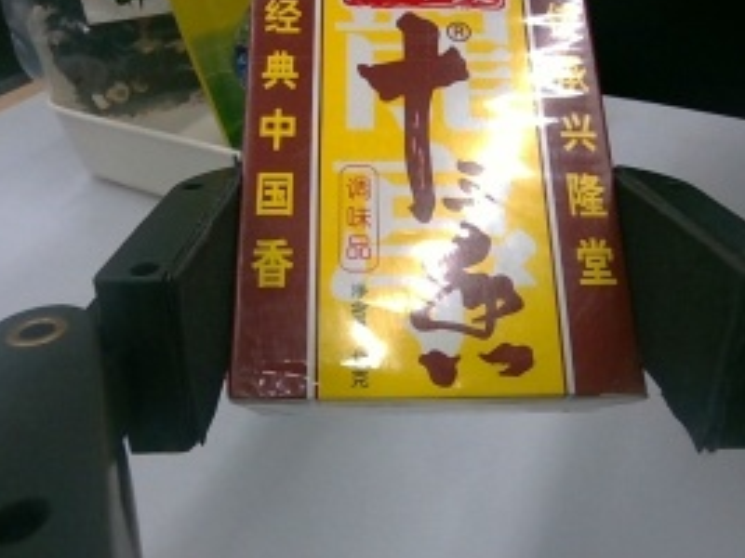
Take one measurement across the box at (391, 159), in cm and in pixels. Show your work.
Actual span ≈ 5.3 cm
Opposite edges: (244, 159), (609, 159)
Span in pixels = 609 - 244 = 365 px
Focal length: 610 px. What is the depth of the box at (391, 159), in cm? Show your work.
Depth = focal length · actual span / span in pixels = 610 · 5.3 / 365 = 8.9 cm
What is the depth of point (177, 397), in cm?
7.0
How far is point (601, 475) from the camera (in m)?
0.195
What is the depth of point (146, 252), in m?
0.071
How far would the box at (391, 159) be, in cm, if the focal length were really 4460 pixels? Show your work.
Depth = focal length · actual span / span in pixels = 4460 · 5.3 / 365 = 64.8 cm
